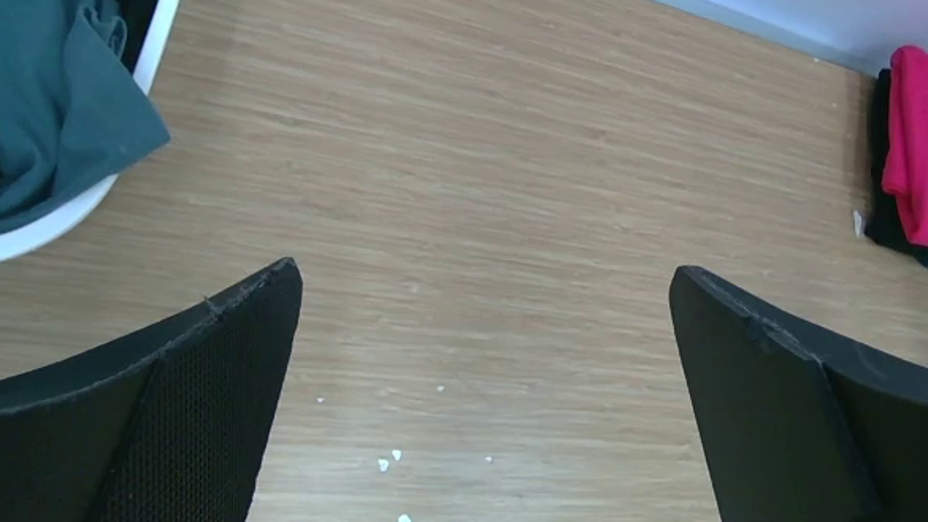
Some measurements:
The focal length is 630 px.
Input: To line up with the cloth at <75, 118>, does the gripper go right or left?
Output: Left
Input: Would a 6.4 centimetres advance along the gripper axis leave the fingertips short of the level of the cloth at <75, 118>? Answer yes or no.
Output: Yes
